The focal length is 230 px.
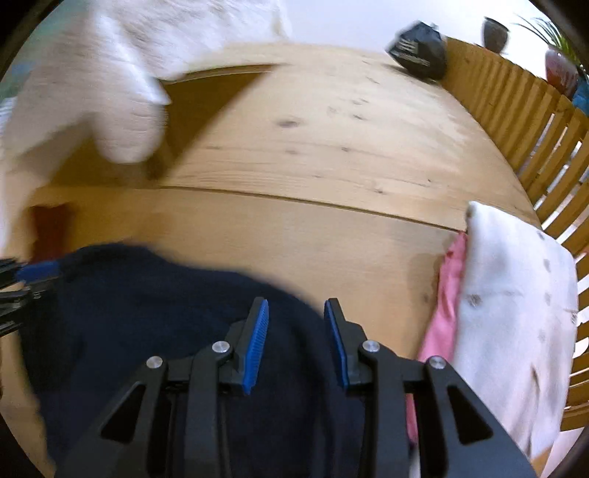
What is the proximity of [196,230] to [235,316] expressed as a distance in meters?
0.087

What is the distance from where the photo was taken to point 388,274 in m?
0.168

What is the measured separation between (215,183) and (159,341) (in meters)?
0.163

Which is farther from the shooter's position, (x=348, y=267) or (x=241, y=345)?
(x=348, y=267)

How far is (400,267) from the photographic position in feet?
0.563

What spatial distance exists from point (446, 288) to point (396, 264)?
0.052 m

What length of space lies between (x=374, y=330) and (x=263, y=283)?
0.088 metres

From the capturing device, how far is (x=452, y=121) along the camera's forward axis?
36.1 cm

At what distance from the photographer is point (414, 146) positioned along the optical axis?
0.894 ft

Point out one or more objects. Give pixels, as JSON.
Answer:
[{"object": "black bag", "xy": [420, 50]}, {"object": "slatted wooden rail", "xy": [534, 147]}, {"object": "blurred white cloth", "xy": [92, 92]}, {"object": "folded white cloth", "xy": [515, 294]}]

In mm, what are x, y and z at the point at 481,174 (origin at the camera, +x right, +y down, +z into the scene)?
(295, -109, 256)

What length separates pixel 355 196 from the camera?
0.212 metres

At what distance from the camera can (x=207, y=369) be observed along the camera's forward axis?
61 mm

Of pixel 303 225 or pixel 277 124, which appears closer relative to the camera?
pixel 303 225

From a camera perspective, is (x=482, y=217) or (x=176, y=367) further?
(x=482, y=217)

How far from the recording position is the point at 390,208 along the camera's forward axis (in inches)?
8.07

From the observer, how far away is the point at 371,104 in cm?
34.5

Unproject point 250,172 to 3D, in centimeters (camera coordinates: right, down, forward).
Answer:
(-5.0, -7.5, 22.8)
